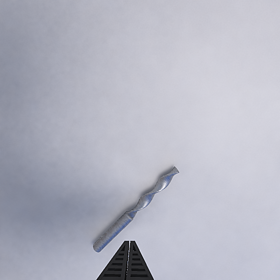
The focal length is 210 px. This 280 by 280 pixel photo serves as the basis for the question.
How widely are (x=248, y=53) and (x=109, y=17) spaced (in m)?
0.115

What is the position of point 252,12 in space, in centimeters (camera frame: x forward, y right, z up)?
(16.3, 8.7, 9.8)

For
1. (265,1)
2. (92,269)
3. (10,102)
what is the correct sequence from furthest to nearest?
1. (92,269)
2. (10,102)
3. (265,1)

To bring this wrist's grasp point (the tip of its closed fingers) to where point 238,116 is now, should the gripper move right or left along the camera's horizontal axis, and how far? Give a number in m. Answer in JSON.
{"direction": "right", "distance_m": 0.091}

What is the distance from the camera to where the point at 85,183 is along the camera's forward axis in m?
0.202

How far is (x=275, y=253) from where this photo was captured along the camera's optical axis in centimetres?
21.2

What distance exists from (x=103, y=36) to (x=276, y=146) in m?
0.175

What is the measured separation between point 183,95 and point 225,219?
0.126 m

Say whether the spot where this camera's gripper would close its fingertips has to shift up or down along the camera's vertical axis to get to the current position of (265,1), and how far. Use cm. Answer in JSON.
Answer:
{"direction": "up", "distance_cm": 17.4}

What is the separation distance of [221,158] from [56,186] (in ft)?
0.516

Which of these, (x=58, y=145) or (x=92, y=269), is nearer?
(x=58, y=145)

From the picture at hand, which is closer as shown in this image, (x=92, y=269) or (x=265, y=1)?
(x=265, y=1)

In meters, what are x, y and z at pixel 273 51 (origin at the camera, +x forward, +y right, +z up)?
(0.169, 0.107, 0.071)

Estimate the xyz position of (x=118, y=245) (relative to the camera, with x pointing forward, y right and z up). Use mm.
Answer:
(216, -22, -108)

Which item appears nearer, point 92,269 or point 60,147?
point 60,147

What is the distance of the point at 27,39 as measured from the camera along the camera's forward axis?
0.569ft

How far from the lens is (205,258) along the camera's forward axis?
0.709 feet

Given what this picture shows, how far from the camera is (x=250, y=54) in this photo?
170 mm

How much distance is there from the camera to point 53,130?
0.625 feet

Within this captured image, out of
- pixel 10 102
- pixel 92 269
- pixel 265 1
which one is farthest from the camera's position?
pixel 92 269

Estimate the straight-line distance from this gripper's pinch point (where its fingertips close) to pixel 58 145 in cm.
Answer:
10.7

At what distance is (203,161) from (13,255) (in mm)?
219

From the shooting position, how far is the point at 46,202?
0.208 m

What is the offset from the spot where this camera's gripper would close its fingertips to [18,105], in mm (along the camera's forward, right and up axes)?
(45, -100, 99)

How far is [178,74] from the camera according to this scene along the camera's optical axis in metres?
0.175

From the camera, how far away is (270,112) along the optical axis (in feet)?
0.590
